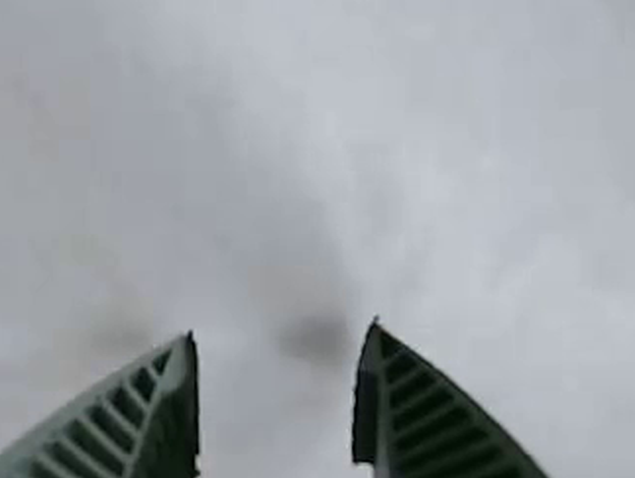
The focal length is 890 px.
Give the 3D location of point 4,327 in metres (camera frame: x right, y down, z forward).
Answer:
(-0.045, 0.013, 0.126)

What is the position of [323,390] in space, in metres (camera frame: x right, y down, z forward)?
(0.001, 0.023, 0.134)

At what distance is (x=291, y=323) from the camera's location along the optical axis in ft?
0.430

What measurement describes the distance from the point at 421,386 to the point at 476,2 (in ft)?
0.173

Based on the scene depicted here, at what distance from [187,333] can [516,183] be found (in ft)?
0.168

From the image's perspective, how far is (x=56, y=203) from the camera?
0.123 meters

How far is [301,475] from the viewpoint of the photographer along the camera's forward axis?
5.37 inches

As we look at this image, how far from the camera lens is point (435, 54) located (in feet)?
0.407

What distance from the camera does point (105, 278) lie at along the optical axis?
0.126 metres

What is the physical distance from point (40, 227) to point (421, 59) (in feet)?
0.192

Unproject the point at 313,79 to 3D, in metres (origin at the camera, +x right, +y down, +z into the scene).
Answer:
(-0.001, -0.022, 0.123)

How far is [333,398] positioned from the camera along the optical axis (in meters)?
0.134

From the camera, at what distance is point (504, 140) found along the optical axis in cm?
12.8

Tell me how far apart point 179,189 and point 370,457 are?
0.146ft

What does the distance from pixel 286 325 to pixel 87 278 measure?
0.030 m

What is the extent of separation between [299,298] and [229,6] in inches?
1.68

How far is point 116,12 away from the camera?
11.8 centimetres

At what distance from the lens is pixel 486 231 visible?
0.131m
